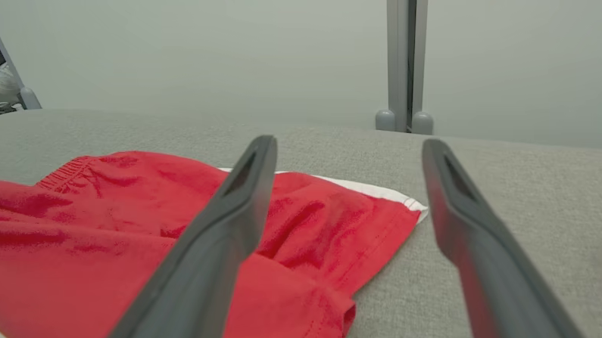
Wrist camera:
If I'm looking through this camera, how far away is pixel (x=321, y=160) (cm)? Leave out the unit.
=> 37.2
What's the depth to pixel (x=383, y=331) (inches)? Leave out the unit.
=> 8.6
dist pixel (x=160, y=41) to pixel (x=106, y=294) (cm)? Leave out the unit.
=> 69.9
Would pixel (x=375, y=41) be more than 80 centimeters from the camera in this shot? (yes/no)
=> No
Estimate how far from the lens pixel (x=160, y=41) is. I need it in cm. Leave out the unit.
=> 80.4
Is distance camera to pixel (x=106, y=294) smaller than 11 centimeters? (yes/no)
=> No
